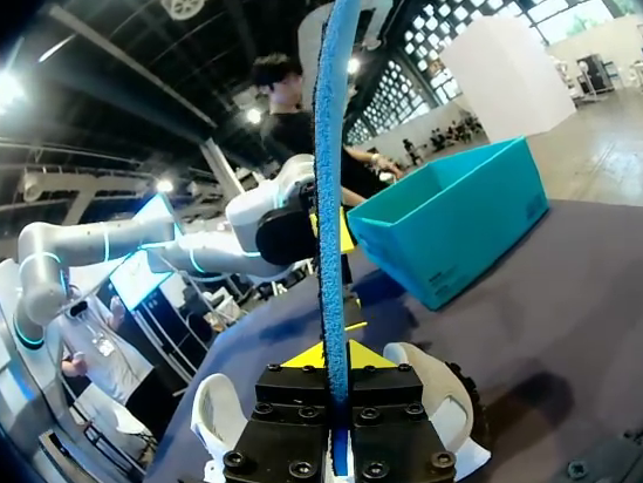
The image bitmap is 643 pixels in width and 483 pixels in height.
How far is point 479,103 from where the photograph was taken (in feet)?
13.653

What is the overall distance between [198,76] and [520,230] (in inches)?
237.06

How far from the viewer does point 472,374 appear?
0.585 feet

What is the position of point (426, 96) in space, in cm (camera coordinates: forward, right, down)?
(571.8, 291.5, -419.9)

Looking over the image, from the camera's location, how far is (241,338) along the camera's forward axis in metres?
0.701

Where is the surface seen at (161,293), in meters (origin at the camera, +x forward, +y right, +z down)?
(2.591, -2.041, 0.628)

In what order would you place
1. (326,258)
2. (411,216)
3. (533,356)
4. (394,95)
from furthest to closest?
(394,95) → (411,216) → (533,356) → (326,258)

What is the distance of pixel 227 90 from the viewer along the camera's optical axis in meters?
5.005

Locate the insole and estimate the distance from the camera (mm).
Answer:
[334, 197], 74 mm

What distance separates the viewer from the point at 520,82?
9.538 ft

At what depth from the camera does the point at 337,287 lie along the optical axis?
78 mm

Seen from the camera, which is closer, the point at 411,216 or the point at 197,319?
the point at 411,216

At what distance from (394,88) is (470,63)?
295.2cm

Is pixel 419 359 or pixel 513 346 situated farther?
pixel 513 346

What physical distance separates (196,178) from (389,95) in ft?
21.178

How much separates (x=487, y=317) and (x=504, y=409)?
12.6 cm

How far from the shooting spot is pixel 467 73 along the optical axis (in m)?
3.891

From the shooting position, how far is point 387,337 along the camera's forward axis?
1.059ft
